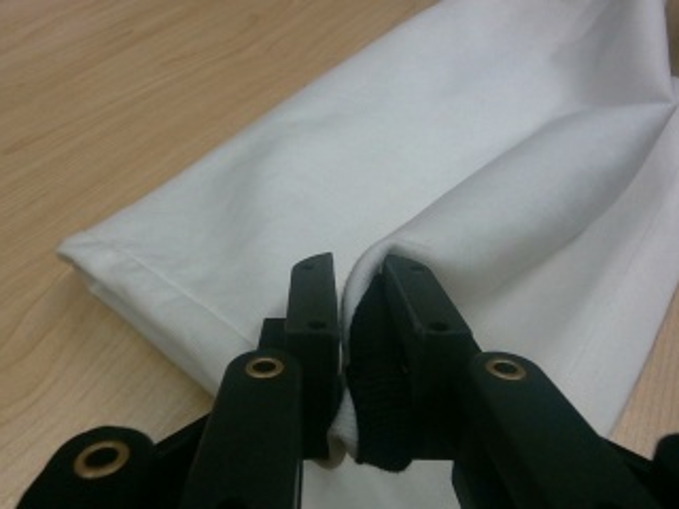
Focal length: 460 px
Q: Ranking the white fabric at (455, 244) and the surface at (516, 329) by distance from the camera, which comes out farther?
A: surface at (516, 329)
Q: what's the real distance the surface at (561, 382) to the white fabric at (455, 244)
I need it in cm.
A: 7.0
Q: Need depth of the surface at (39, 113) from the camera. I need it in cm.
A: 26.1
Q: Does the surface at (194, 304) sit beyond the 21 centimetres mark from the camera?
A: No.
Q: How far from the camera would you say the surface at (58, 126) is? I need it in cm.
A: 25.4
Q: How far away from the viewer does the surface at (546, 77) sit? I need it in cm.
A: 25.8
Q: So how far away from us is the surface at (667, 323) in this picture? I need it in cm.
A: 18.6
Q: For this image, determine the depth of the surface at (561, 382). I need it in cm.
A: 16.0
